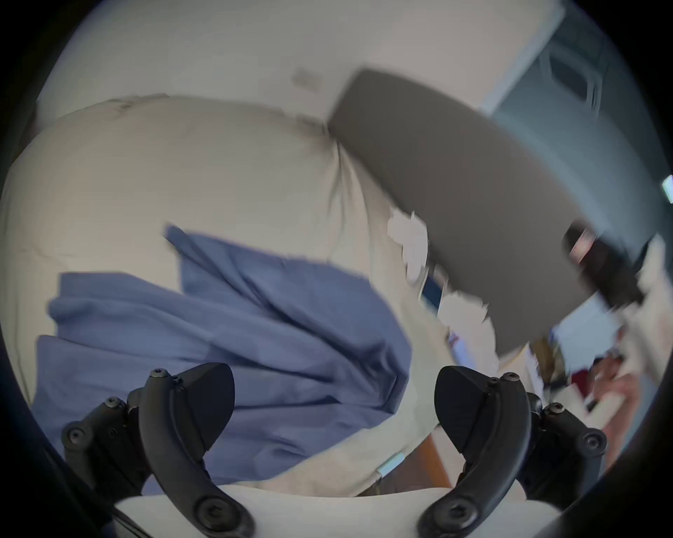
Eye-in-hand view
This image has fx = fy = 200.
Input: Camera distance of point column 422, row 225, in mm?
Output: About 624 mm
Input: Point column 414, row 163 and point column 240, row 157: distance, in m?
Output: About 0.578 m
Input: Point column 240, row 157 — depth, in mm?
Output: About 432 mm
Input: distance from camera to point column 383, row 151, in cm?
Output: About 73.7 cm
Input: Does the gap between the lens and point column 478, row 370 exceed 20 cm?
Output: Yes
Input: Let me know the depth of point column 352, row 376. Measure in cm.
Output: About 24.1 cm
